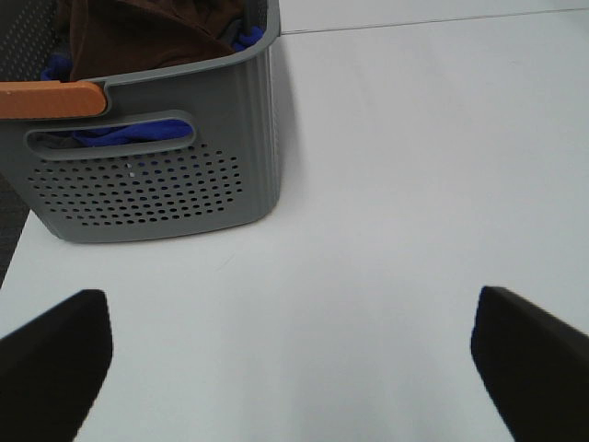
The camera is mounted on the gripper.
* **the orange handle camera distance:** 29.8 centimeters
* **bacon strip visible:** No
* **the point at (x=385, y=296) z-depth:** 40.2 centimeters
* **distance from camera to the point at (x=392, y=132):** 54.1 centimeters
